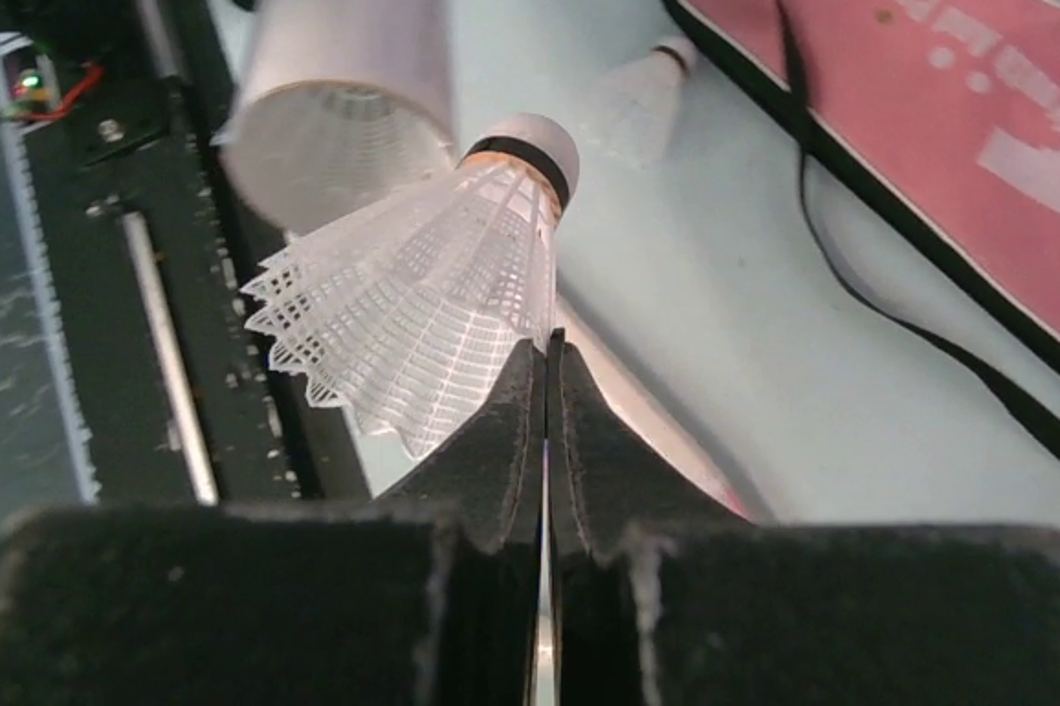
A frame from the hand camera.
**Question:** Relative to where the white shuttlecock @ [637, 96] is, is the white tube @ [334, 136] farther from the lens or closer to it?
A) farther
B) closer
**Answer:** B

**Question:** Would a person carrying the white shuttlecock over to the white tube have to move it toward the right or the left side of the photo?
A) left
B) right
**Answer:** A

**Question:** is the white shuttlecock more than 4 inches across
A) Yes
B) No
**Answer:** B

